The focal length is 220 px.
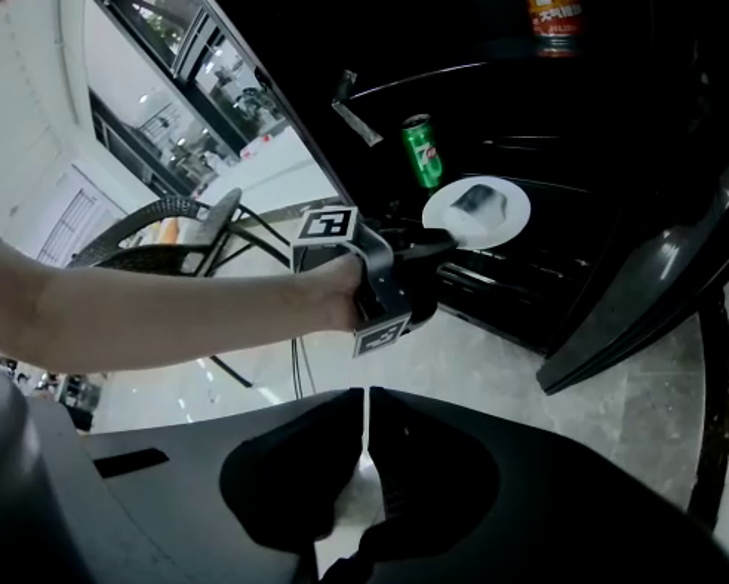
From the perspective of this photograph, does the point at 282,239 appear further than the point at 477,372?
Yes

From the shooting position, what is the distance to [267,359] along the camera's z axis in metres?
0.725

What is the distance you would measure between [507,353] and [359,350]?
14.57 inches

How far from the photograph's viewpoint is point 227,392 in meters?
0.738

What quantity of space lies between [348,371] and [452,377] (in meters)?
0.258

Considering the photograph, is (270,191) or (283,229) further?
(283,229)

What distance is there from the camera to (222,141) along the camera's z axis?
1.107 metres

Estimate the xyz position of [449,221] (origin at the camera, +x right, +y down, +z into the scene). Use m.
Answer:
(0.115, -0.095, 0.283)

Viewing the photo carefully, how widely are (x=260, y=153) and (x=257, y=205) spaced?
0.308m

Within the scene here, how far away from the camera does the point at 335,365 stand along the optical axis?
593mm

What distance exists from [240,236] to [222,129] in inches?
46.97

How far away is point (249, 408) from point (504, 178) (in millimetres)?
906

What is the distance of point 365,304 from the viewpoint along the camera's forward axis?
209 millimetres

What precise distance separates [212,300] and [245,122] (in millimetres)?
1527

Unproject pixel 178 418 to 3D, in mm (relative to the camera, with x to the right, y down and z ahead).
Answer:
(-879, 608, 810)

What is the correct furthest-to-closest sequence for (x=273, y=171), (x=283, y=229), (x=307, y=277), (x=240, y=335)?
(x=283, y=229) > (x=273, y=171) > (x=307, y=277) > (x=240, y=335)

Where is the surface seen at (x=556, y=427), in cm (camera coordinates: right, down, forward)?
(35.0, 25.3, 30.0)

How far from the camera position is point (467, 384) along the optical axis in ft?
1.383

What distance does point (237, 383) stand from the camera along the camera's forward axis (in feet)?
2.410

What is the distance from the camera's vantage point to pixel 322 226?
23.2cm

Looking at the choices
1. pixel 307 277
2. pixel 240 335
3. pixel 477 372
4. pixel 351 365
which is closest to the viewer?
pixel 240 335

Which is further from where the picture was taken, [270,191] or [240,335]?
[270,191]

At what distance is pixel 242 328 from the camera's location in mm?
169
